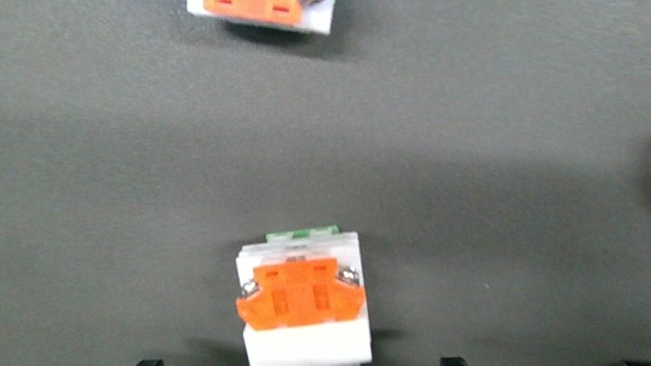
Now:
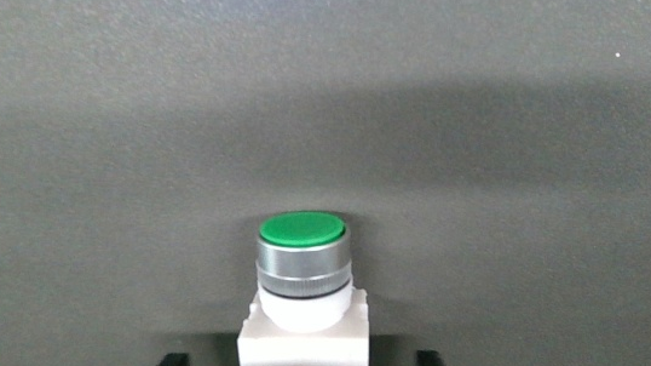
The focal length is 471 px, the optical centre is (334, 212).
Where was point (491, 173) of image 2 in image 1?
out of view
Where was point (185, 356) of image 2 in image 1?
on the gripper
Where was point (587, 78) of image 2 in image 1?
out of view
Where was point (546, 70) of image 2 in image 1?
out of view
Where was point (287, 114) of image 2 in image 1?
out of view
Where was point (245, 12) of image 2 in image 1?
out of view
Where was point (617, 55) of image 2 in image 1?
out of view
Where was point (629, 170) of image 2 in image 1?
out of view
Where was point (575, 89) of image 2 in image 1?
out of view
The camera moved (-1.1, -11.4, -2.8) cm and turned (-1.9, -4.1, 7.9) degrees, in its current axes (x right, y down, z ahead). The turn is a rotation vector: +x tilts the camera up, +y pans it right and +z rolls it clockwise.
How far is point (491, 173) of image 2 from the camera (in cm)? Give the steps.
Same point in image 1: out of view, so can't triangulate
Depth ~ 14.4 cm
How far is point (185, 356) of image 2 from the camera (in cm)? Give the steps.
Same point in image 1: it moves with the camera, so can't triangulate
Depth ~ 15.1 cm
